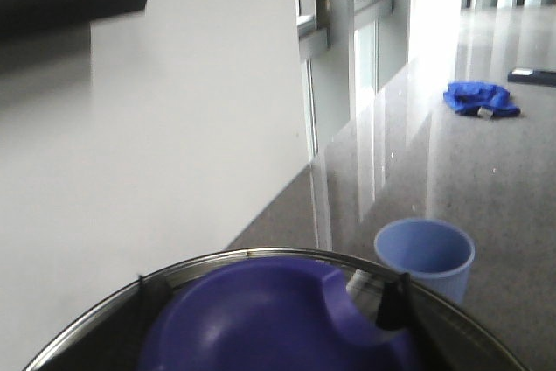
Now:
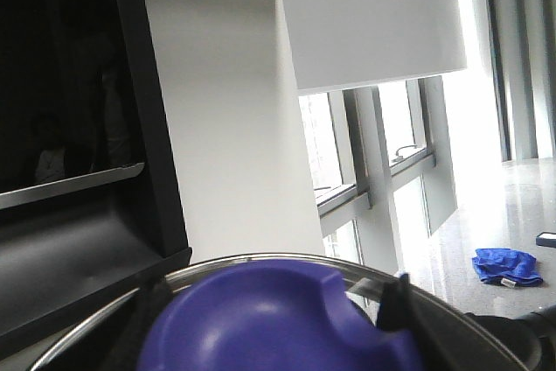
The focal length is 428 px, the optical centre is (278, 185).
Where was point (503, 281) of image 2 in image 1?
[479, 111]
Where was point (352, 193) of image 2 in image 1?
[310, 28]
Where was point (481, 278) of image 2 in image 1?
[455, 110]
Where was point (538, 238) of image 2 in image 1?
[511, 74]
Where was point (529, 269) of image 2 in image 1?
[505, 100]
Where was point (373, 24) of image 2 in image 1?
out of view
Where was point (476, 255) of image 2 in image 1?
[447, 89]
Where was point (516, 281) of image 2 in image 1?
[493, 111]
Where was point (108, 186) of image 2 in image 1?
out of view
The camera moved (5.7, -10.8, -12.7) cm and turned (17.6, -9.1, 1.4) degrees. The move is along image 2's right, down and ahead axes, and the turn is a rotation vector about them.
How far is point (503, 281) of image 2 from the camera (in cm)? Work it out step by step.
Same point in image 1: (479, 111)
Lens distortion: small
With the camera's turn undone = (479, 111) rotated by (-17.6, 9.1, -1.4) degrees = (567, 237)
Parallax in x = 567 - 503 = 64 px
Pixels from centre = 567 - 278 = 289 px
Depth = (focal length * move right - pixels from centre * move ahead) / parallax = (428 * 5.7 - 289 * (-12.7)) / 64 = (2439.6 - (-3670.3)) / 64 = 6109.9 / 64 = 95.5 cm
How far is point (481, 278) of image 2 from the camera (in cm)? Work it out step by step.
Same point in image 1: (455, 110)
Lens distortion: small
With the camera's turn undone = (455, 110) rotated by (-17.6, 9.1, -1.4) degrees = (539, 237)
Parallax in x = 539 - 481 = 58 px
Pixels from centre = 539 - 278 = 261 px
Depth = (focal length * move right - pixels from centre * move ahead) / parallax = (428 * 5.7 - 261 * (-12.7)) / 58 = (2439.6 - (-3314.7)) / 58 = 5754.3 / 58 = 99.2 cm
